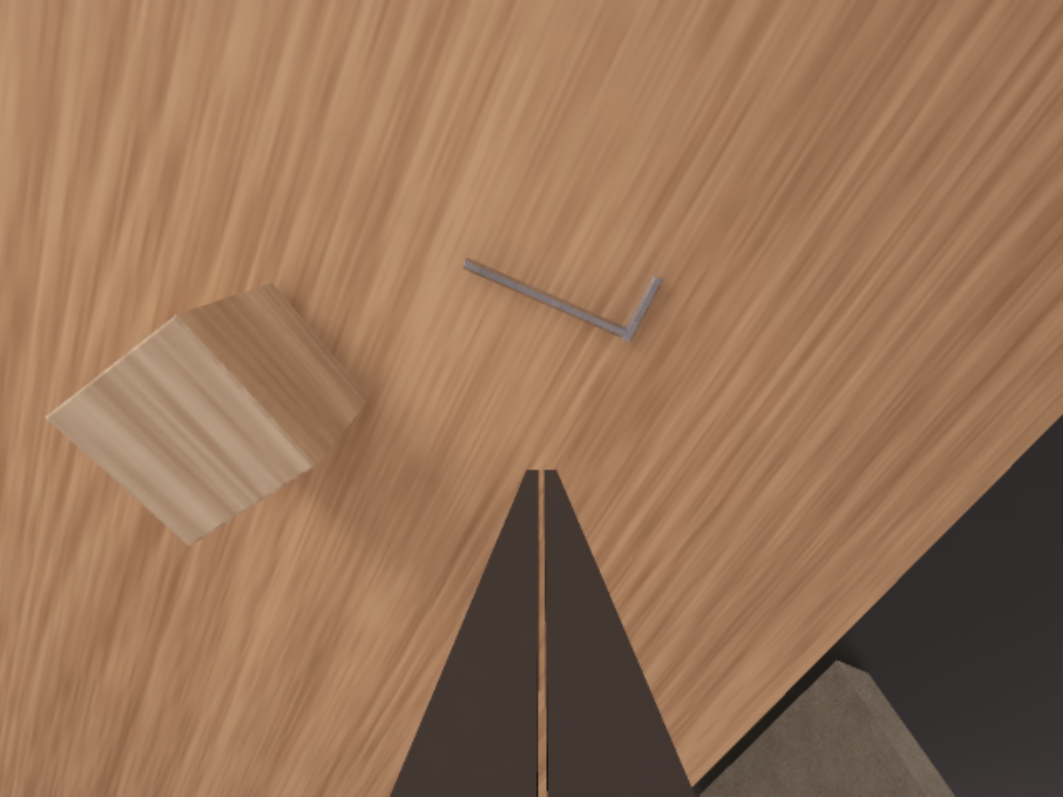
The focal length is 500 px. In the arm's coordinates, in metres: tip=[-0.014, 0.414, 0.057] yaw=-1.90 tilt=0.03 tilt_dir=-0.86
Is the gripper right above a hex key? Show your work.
Hex key: at (568, 306)
Where the gripper would land: (537, 365)
Error right in the picture ≈ 0.011 m
Error up in the picture ≈ 0.022 m
Picture right, in the arm's axes = (cos(yaw), sin(yaw)) = (cos(-1.90), sin(-1.90)) = (-0.323, -0.946)
Picture up, in the arm's axes = (-sin(yaw), cos(yaw)) = (0.946, -0.323)
Move = error right · picture right + error up · picture up = 0.011 · (-0.323, -0.946) + 0.022 · (0.946, -0.323) = (0.017, -0.018) m
Goal = tip + move = (-0.014, 0.414) + (0.017, -0.018) = (0.003, 0.396) m
Distance to move = √(0.017² + (-0.018)²) = 0.025 m
Lined up (within 0.02 m)? 0.025 ≥ 0.02, so no
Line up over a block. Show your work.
Block: at (215, 410)
Where the gripper would land: (537, 365)
Error right in the picture ≈ -0.084 m
Error up in the picture ≈ 0.005 m (measured in the arm's xy plane; from this camera angle, the point appears below the landing spot)
Picture right, in the arm's axes = (cos(yaw), sin(yaw)) = (cos(-1.90), sin(-1.90)) = (-0.323, -0.946)
Picture up, in the arm's axes = (-sin(yaw), cos(yaw)) = (0.946, -0.323)
Move = error right · picture right + error up · picture up = -0.084 · (-0.323, -0.946) + 0.005 · (0.946, -0.323) = (0.032, 0.078) m
Goal = tip + move = (-0.014, 0.414) + (0.032, 0.078) = (0.018, 0.492) m
Distance to move = √(0.032² + 0.078²) = 0.084 m
Lined up before the move (within 0.02 m)? 0.084 ≥ 0.02, so no
